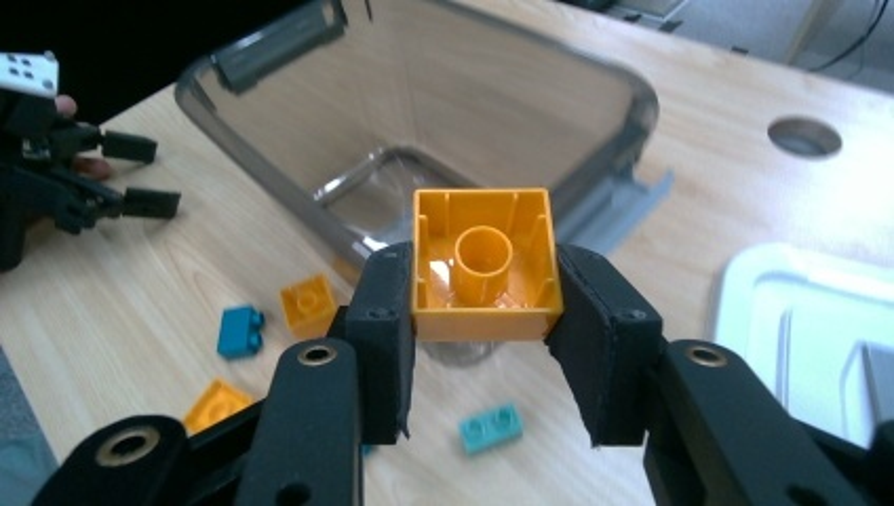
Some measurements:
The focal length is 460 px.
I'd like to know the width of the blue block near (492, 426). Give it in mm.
16 mm
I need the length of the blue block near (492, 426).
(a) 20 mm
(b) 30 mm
(b)
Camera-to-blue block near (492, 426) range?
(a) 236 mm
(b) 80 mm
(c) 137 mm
(a)
